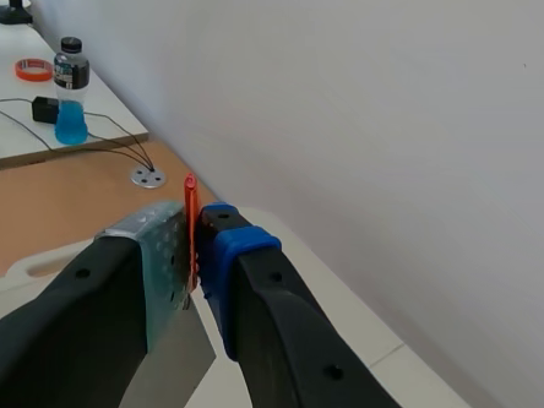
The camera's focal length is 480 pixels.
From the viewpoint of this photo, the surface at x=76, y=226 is 84.6 cm away.
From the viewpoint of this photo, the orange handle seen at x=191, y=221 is 12.6 cm away.
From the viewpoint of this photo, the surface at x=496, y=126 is 55.4 cm away.
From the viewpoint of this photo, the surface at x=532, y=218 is 54.9 cm away.
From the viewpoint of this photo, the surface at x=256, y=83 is 83.2 cm away.
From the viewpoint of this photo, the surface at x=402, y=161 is 65.6 cm away.
